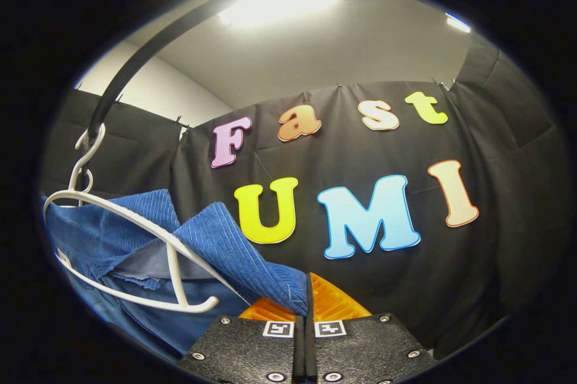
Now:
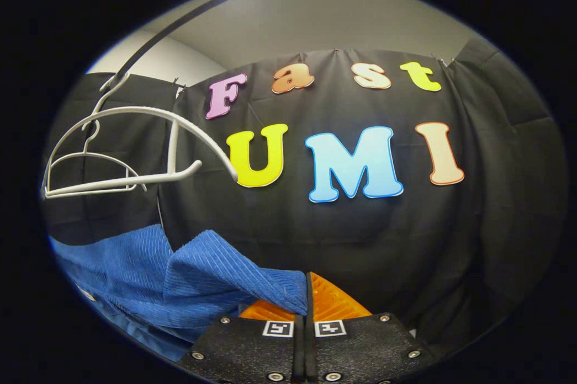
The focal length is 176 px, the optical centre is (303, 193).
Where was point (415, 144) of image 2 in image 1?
[429, 188]
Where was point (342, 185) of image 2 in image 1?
[358, 240]
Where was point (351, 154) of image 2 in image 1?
[366, 208]
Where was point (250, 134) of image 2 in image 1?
[258, 188]
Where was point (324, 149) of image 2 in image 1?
[337, 205]
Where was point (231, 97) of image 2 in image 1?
[236, 145]
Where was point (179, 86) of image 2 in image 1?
[183, 126]
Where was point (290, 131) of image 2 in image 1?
[301, 184]
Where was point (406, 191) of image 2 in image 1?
[423, 239]
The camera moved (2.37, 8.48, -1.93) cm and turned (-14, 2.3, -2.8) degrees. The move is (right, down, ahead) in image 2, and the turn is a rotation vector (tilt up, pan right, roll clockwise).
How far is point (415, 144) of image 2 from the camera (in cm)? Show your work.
Match in image 1: (429, 188)
Lens distortion: too large to triangulate
Depth: about 57.4 cm
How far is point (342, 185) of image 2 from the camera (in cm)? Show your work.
Match in image 1: (358, 240)
Lens distortion: too large to triangulate
Depth: about 64.7 cm
